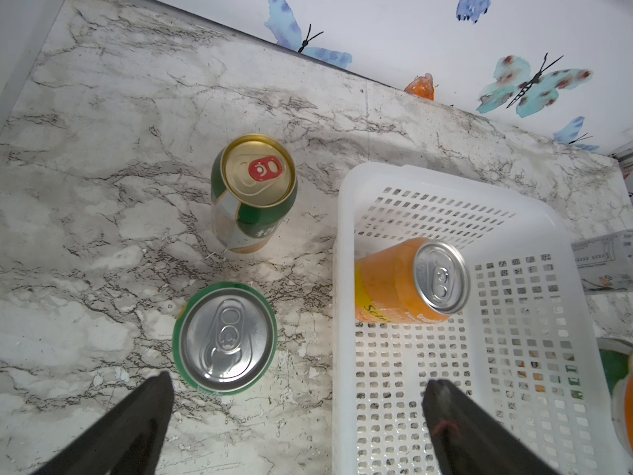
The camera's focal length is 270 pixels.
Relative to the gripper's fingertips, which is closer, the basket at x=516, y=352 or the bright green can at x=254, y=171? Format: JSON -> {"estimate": "bright green can"}
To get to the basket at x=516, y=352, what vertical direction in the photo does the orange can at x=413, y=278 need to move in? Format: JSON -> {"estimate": "down"}
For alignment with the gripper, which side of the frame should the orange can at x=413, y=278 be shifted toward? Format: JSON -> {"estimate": "left"}
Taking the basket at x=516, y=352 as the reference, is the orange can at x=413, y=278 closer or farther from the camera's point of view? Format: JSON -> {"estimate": "closer"}
